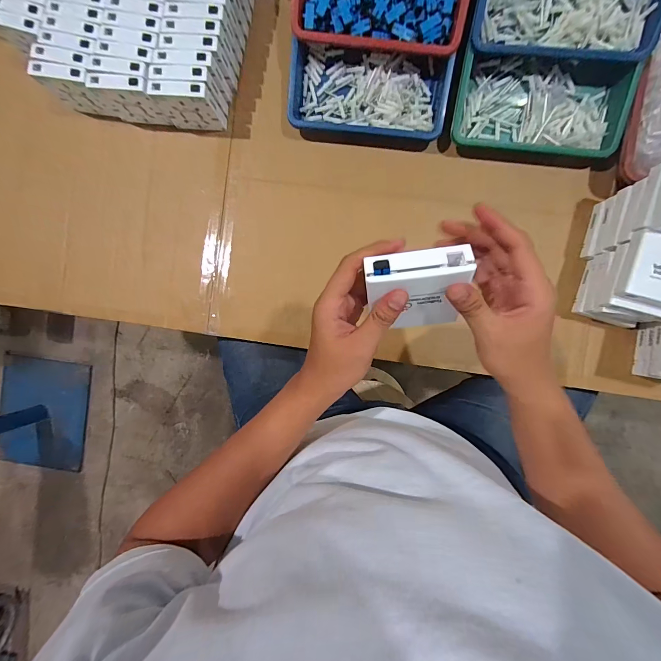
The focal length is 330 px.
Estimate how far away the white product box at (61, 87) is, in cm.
51.7
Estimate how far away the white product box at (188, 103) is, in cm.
50.9
